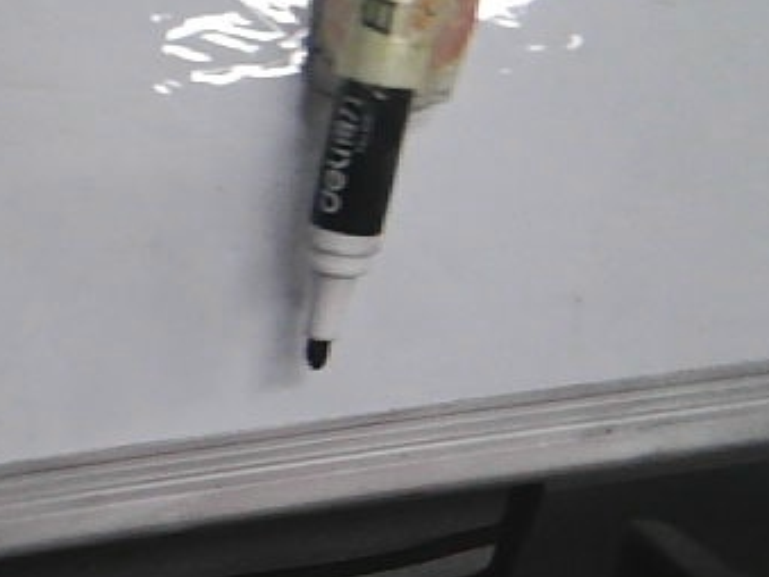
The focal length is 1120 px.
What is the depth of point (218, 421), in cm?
23.6
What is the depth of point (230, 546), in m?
0.349
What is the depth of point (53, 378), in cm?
22.8
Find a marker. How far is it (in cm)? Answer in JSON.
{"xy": [400, 3], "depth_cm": 19.2}
